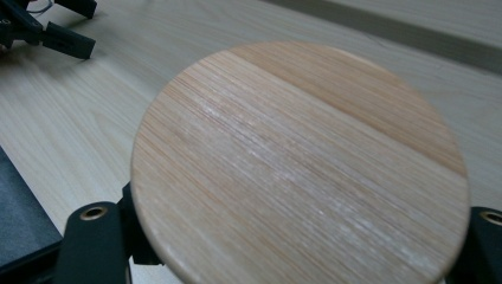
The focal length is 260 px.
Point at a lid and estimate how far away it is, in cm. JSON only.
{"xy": [296, 165], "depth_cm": 6.8}
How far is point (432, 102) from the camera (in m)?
0.200
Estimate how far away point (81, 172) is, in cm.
18.6
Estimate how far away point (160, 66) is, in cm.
25.6
